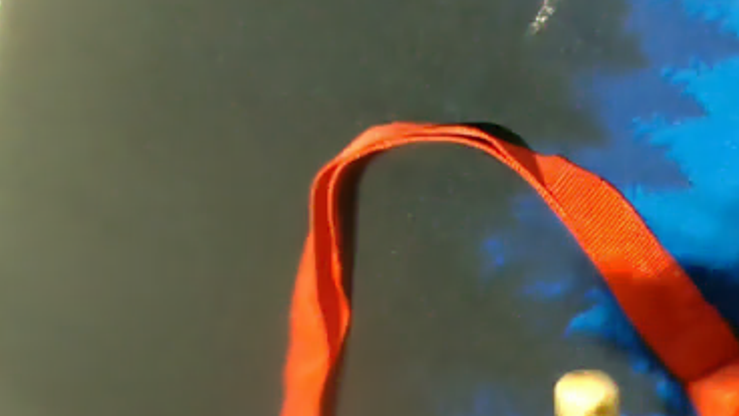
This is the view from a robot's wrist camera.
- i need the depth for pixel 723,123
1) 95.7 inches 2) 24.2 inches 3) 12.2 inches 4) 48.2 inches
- 3
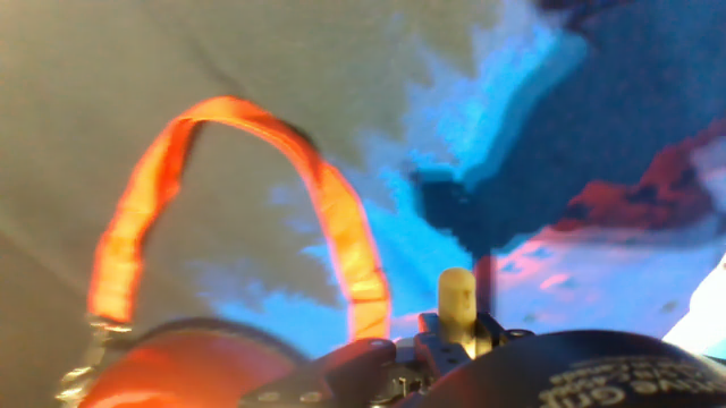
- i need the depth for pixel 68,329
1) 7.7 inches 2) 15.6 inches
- 2
